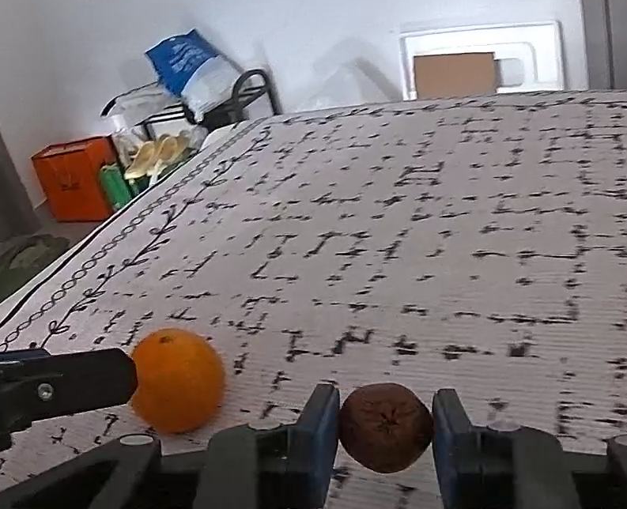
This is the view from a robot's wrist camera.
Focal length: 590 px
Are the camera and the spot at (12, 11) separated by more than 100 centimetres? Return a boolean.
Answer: True
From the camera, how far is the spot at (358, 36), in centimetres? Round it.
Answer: Around 173 centimetres
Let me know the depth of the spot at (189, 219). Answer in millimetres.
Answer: Around 400 millimetres
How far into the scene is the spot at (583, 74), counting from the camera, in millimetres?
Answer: Around 1490 millimetres
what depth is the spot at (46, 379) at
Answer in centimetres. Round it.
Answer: Around 15 centimetres
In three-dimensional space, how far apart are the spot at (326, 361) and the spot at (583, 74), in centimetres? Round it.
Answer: Around 156 centimetres
